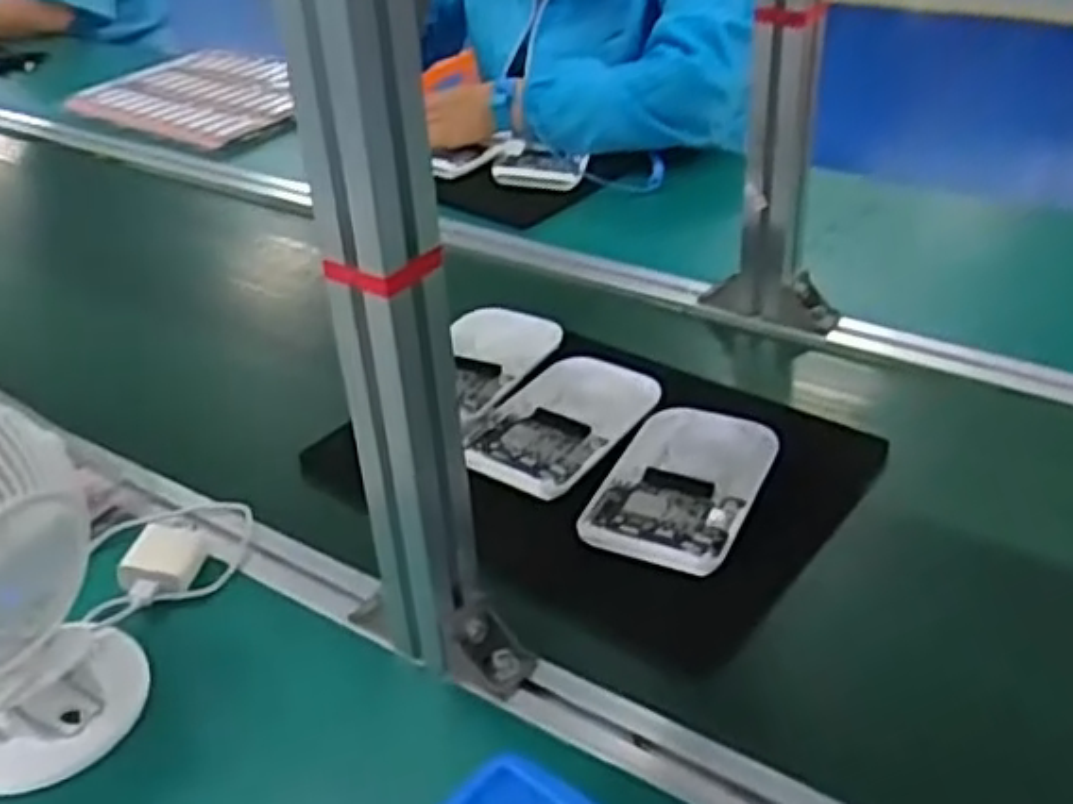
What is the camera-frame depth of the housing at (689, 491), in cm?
71.7
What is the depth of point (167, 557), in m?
0.686
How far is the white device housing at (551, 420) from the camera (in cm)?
78.1
